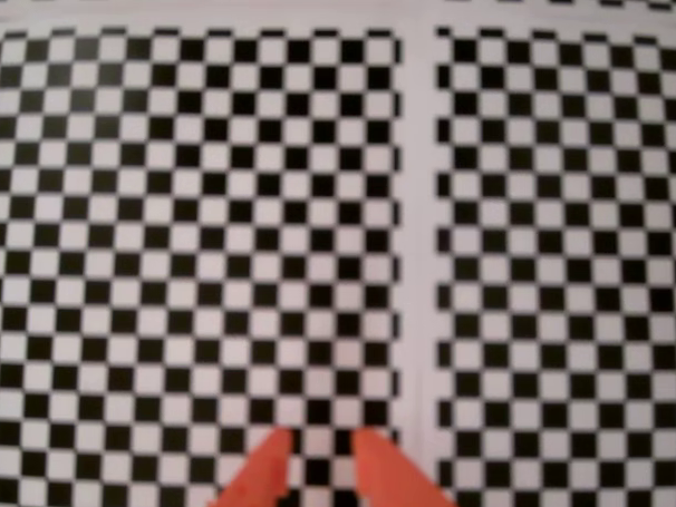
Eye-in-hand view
More than 3.6 cm between the camera and the spot at (658, 475)? (yes/no)
yes
Estimate the true distance between the spot at (198, 497) and the spot at (503, 20). [centimeters]
about 12.8 cm
What's the as-the-crow-flies distance from the spot at (583, 189) to the spot at (658, 475)? [centimeters]
about 6.7 cm
the camera and the spot at (503, 20) less than 4 cm apart? (yes/no)
no
How far away does the spot at (457, 338) sit from the point where this was shot? [centimeters]
about 8.7 cm
